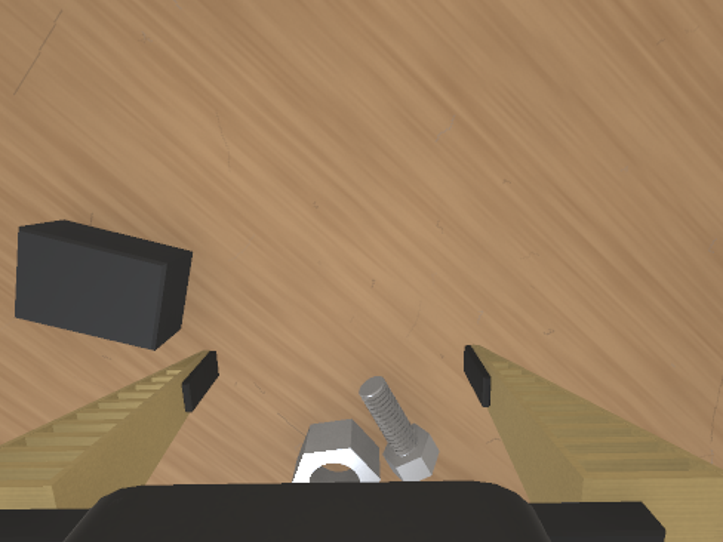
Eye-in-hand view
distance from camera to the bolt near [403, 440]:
14.4 cm
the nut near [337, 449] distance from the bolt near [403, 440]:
2.6 cm
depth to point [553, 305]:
14.2 cm
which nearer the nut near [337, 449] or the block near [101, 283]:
The block
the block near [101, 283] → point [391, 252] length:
10.3 cm
